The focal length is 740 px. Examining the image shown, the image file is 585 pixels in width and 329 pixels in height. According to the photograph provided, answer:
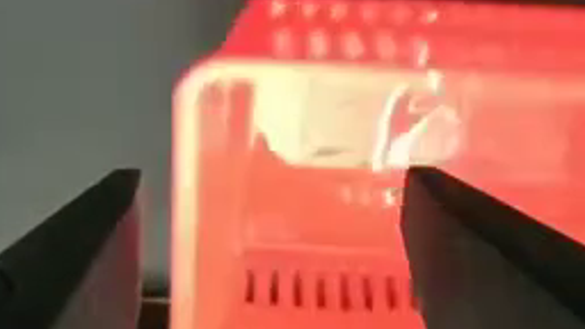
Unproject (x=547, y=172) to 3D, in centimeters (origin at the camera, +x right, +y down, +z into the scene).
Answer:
(7.0, 0.2, 21.7)

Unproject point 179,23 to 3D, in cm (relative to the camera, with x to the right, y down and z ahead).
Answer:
(-2.9, -3.6, 18.6)

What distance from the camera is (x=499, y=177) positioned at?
0.218 meters

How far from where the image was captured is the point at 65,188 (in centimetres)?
21.9

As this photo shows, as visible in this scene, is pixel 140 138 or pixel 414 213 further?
pixel 140 138

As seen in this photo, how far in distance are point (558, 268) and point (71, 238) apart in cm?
5.1

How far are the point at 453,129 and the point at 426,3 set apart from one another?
44 mm

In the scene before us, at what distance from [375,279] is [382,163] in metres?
0.044

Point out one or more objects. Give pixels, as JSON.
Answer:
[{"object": "loose red basket", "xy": [524, 202]}]

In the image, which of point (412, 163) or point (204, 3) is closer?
point (204, 3)

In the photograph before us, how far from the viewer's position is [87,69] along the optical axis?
7.62 inches

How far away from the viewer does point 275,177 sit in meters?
0.217

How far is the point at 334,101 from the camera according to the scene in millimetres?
200

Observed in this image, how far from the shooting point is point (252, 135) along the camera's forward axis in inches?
8.12

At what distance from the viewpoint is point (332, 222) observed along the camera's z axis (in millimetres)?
228

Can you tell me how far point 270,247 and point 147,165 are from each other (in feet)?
0.157

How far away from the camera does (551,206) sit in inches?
8.84
